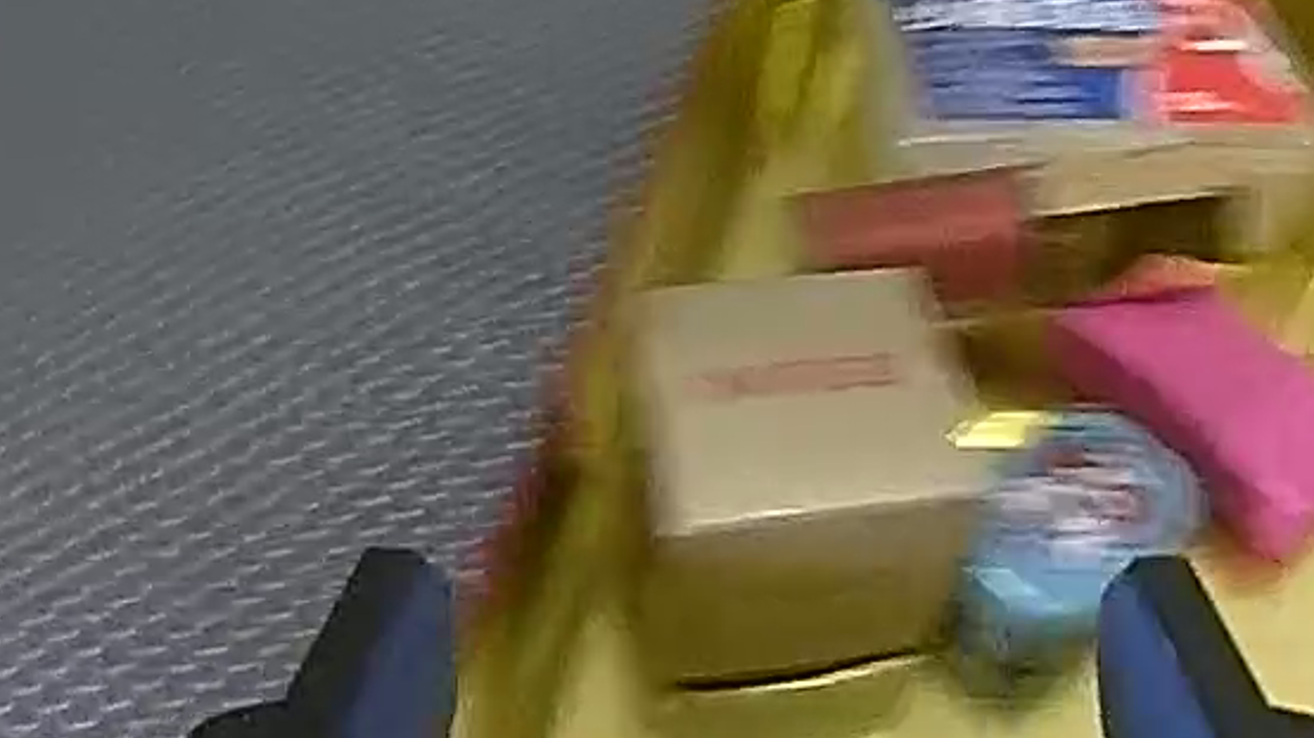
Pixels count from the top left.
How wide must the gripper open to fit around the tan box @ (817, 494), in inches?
1.8 inches.
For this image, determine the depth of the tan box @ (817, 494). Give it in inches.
7.6 inches.
